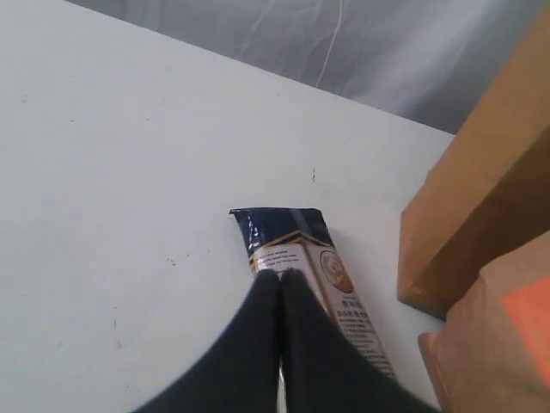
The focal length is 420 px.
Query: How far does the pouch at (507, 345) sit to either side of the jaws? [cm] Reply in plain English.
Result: Looks like 15.4 cm right.
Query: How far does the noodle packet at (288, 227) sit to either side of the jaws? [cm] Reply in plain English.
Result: Looks like 1.1 cm right.
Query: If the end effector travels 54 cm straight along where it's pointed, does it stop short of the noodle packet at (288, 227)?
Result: no
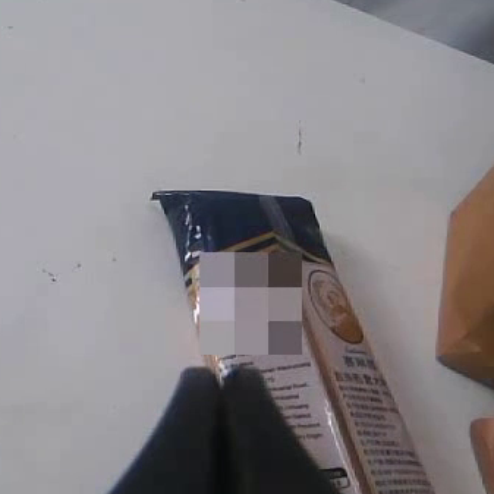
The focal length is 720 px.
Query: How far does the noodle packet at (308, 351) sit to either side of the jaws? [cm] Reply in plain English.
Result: Looks like 4.3 cm right.
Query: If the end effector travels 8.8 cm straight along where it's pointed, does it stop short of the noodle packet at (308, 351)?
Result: yes
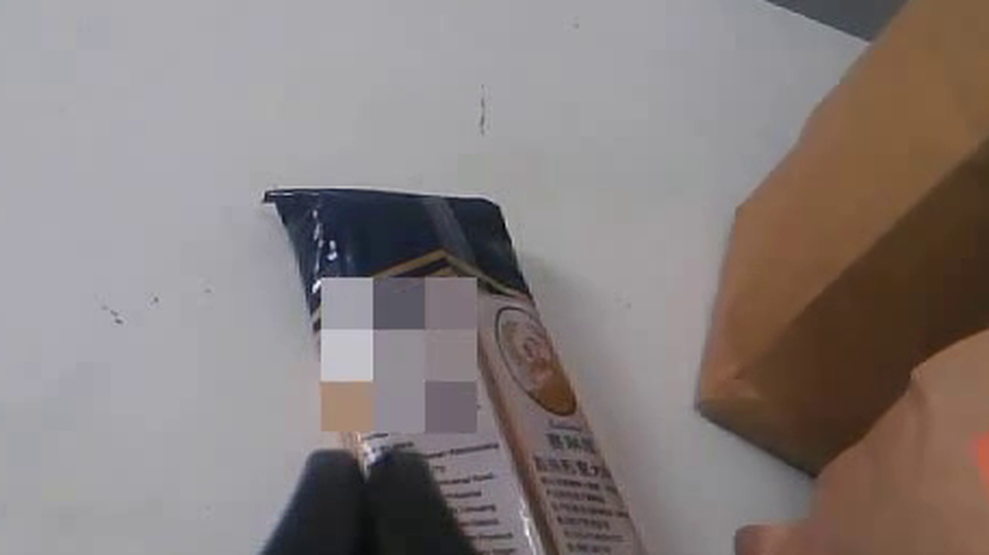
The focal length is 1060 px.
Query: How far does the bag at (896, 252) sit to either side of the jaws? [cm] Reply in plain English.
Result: Looks like 17.1 cm right.
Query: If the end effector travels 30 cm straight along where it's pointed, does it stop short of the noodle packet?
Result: no
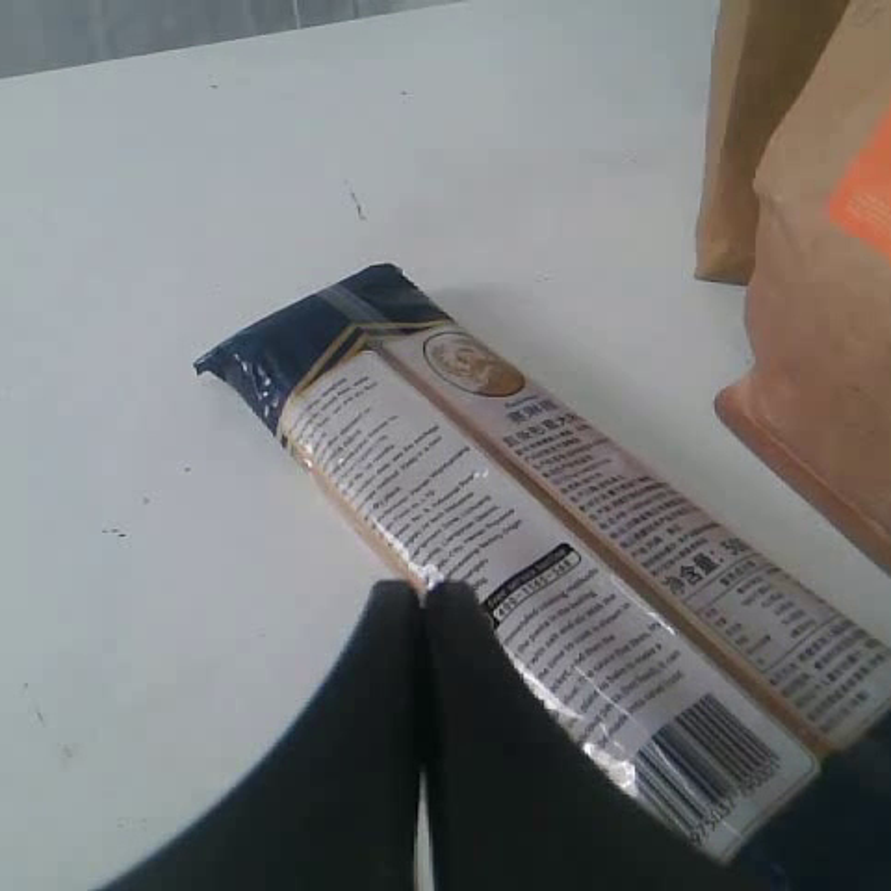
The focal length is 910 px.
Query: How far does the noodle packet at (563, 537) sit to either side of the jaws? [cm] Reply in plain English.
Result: Looks like 4.3 cm right.
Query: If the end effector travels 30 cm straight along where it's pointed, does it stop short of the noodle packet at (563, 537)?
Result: no
